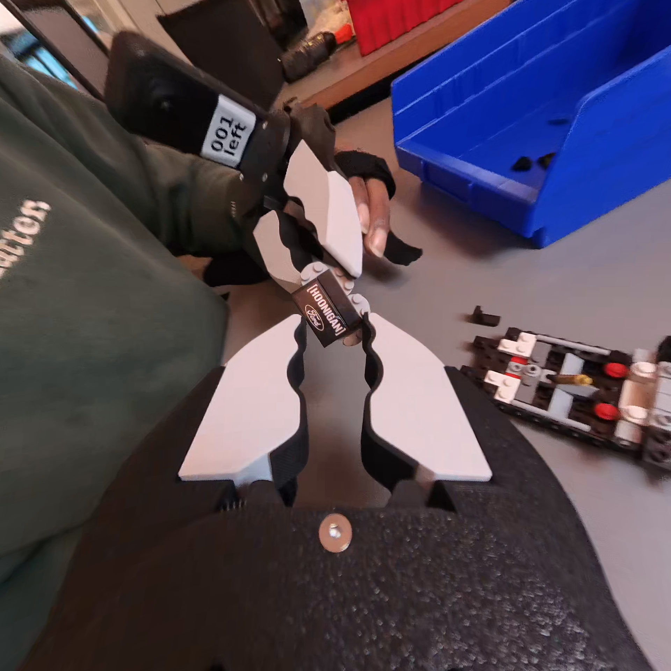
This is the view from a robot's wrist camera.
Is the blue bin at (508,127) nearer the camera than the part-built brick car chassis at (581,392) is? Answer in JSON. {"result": false}
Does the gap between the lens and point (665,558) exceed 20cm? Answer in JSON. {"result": false}
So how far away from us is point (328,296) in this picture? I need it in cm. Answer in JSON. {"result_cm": 13.9}
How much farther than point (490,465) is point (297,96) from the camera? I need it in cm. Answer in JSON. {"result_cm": 58.8}
